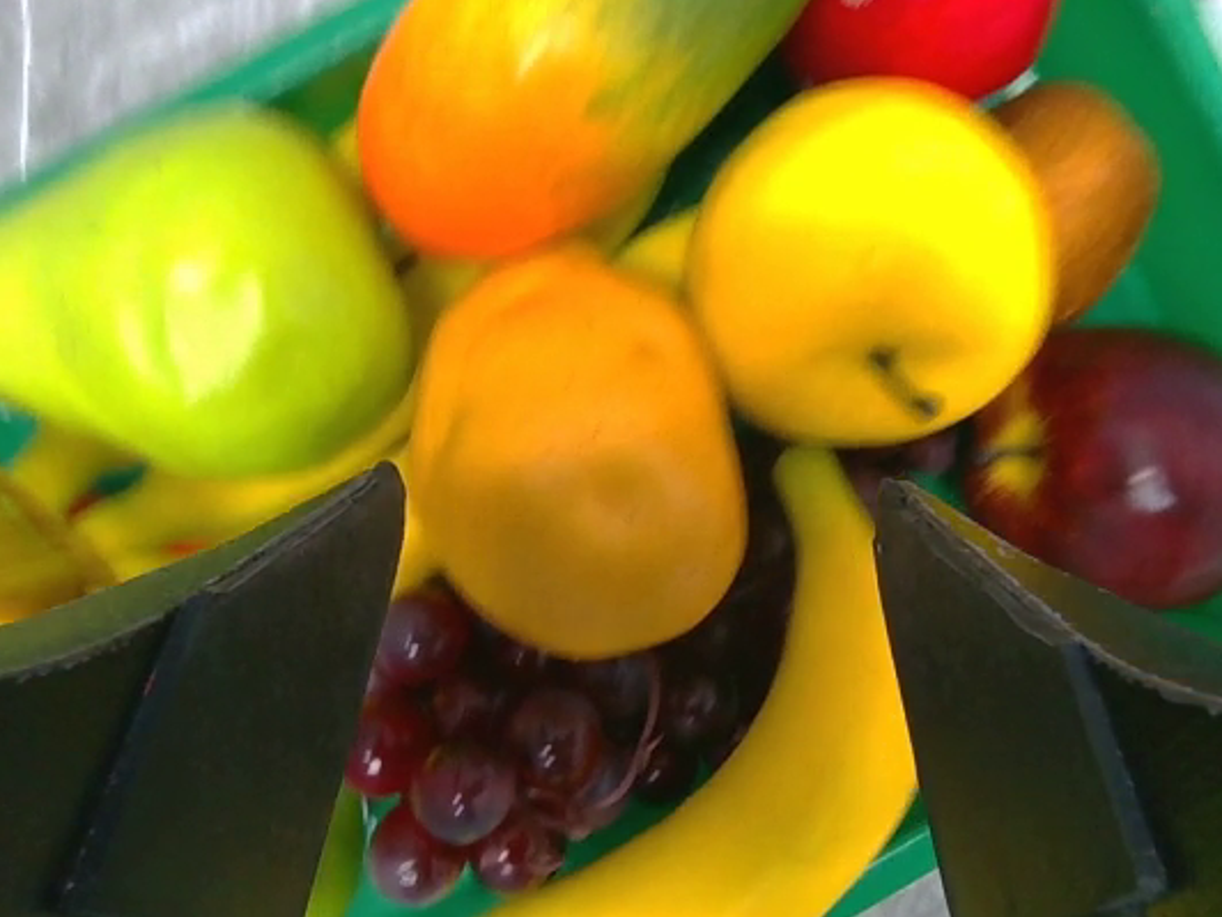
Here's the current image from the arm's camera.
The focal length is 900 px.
Which vertical direction in the image is the fake fruits from the orange fruit at (575, 449)? Answer up or down. Answer: up
Which way, left or right, should the orange fruit at (575, 449) be dragged across the image to reach one of the fake fruits? Answer: right
Is one of the fake fruits too wide for fingers limited to a 4 inches opening? Yes or no? Answer: no
